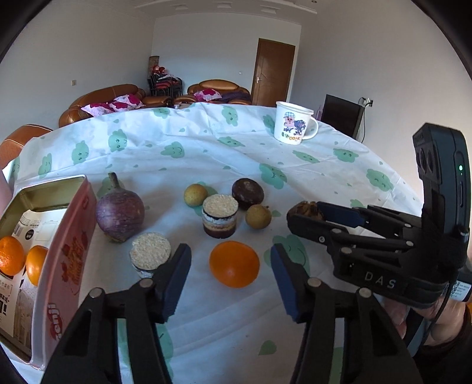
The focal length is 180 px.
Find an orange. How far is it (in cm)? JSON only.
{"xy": [234, 264], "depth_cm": 10.3}
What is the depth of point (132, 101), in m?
2.315
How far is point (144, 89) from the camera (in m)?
3.217
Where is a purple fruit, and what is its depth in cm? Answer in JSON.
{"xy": [120, 212], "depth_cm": 13.6}
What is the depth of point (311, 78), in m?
2.569
